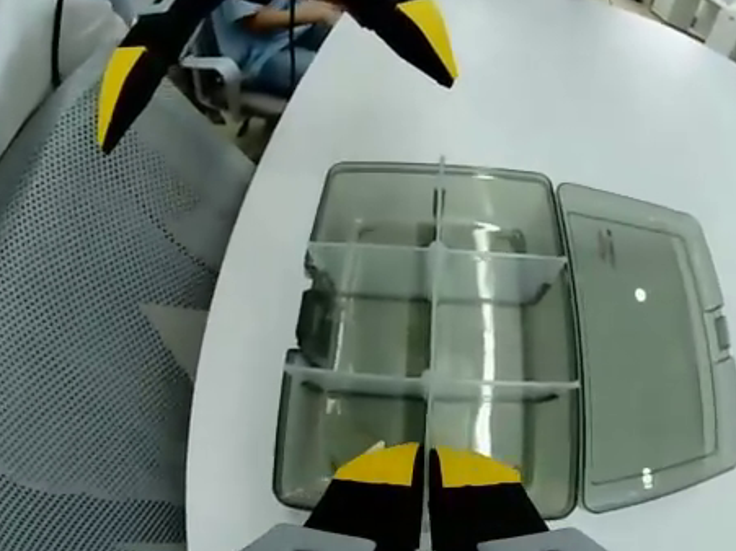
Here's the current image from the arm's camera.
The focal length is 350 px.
The surface at (x=438, y=105) appears at a camera distance of 25.7 centimetres.
Of the surface at (x=611, y=119) and the surface at (x=715, y=304), the one in front from the camera's view is the surface at (x=715, y=304).
distance from the surface at (x=438, y=105) to the surface at (x=261, y=434) is roughly 26.7 centimetres
The depth of the surface at (x=261, y=434) minus the depth of the surface at (x=351, y=471) comes out to 7.9 centimetres.
Between the surface at (x=645, y=175) and the surface at (x=550, y=15), the lens is nearest to the surface at (x=645, y=175).
distance from the surface at (x=611, y=119) to the surface at (x=351, y=471) is roughly 33.4 centimetres
